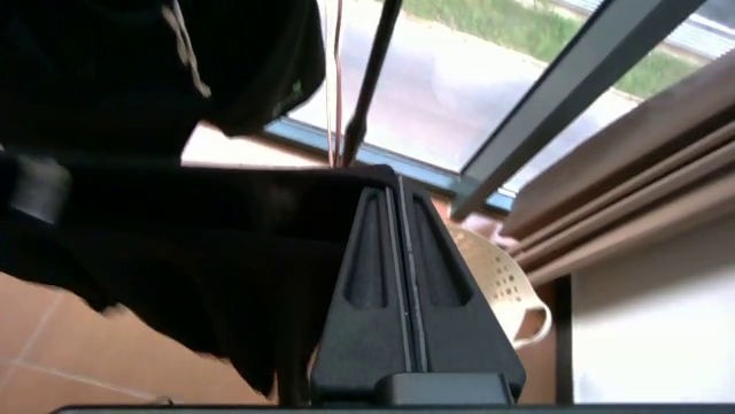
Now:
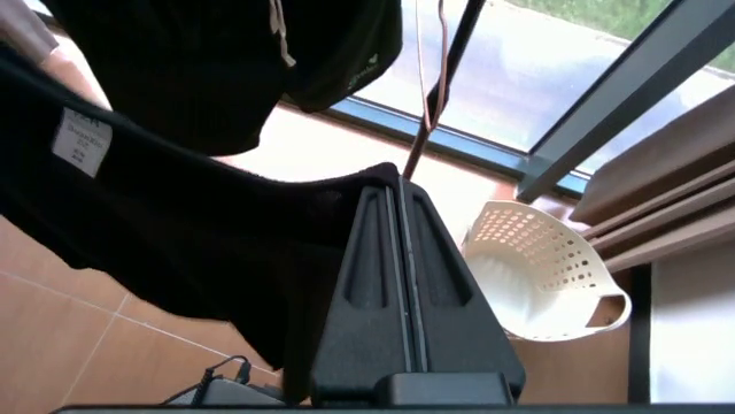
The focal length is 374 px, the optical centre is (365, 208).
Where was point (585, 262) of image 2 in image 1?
[511, 278]
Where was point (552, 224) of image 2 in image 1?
[481, 243]
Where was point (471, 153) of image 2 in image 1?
[406, 173]
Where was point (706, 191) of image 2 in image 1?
[610, 209]
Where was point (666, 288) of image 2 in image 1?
[585, 296]
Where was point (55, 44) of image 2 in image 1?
out of view
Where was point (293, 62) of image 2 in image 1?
[208, 92]
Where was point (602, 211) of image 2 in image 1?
[527, 226]
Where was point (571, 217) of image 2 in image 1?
[500, 233]
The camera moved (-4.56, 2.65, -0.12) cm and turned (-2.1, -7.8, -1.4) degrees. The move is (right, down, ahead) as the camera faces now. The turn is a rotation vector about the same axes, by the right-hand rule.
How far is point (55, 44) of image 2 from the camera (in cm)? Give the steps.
Match in image 1: out of view, so can't triangulate
Estimated depth ≈ 134.6 cm
